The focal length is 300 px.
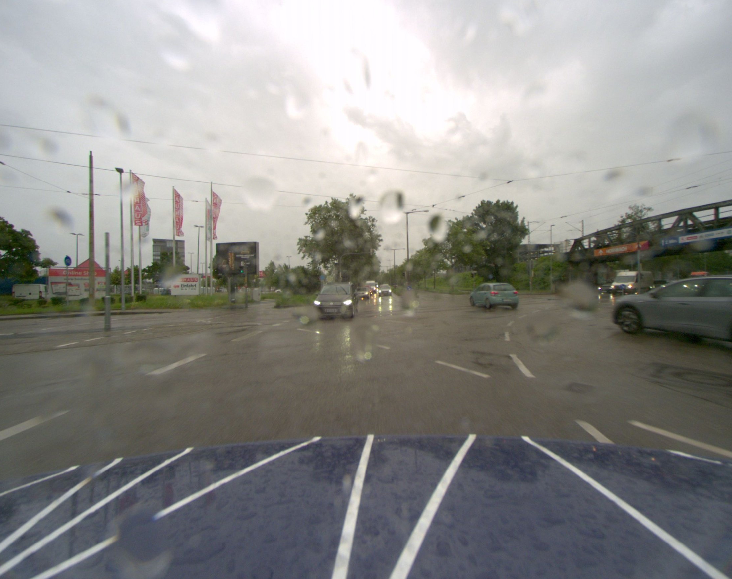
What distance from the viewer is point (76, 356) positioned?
7.31 meters

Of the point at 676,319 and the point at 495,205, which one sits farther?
the point at 495,205

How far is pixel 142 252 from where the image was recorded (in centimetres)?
3276

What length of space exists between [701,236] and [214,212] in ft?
157

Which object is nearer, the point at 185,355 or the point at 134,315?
the point at 185,355

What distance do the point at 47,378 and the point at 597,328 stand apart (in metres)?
14.4

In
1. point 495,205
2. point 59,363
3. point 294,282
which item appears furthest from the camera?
point 495,205

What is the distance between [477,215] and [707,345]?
56.6m

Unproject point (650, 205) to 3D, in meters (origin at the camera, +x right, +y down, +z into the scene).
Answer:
(66.13, -19.33, 68.40)

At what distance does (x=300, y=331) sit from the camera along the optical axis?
34.5 feet

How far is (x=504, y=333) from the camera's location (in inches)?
356

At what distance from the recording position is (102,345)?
854 cm

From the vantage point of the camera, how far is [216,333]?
1044 centimetres

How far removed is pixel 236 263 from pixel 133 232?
399 inches

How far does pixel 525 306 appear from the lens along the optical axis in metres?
15.9

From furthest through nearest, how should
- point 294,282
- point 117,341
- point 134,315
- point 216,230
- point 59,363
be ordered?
1. point 294,282
2. point 216,230
3. point 134,315
4. point 117,341
5. point 59,363

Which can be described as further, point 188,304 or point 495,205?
point 495,205

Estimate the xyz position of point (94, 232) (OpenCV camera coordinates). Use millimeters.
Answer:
(-17673, -3758, 19985)

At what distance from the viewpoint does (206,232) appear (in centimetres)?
3574

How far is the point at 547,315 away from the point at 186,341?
14.7 metres

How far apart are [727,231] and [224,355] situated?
134 ft

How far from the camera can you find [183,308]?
21490 mm

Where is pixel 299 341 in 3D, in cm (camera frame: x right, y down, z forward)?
(-190, 148, 878)
